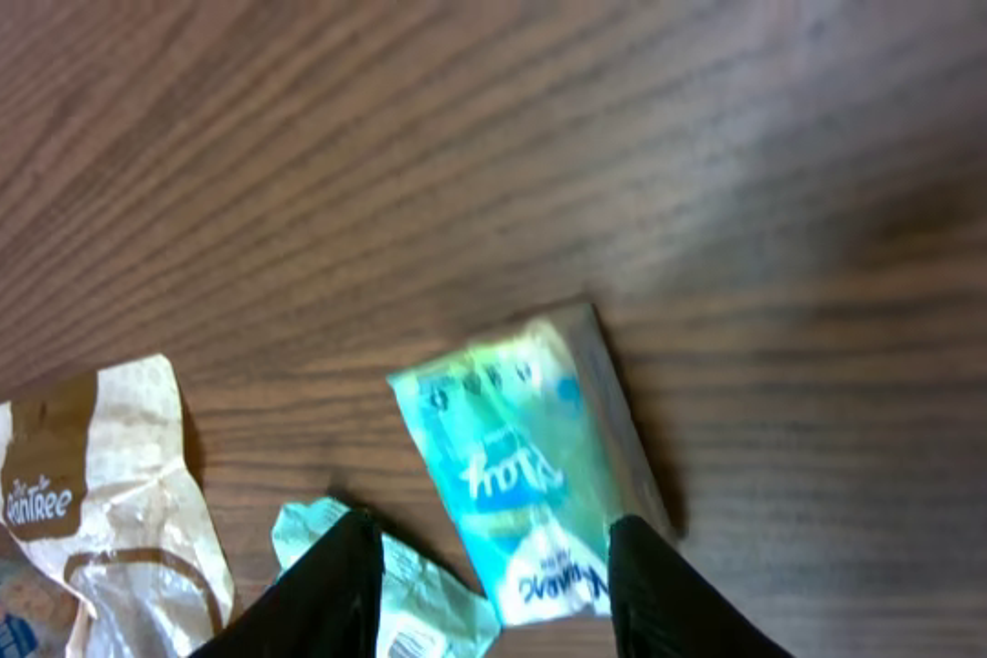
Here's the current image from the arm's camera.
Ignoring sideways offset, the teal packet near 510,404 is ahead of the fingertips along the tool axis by 47 mm.
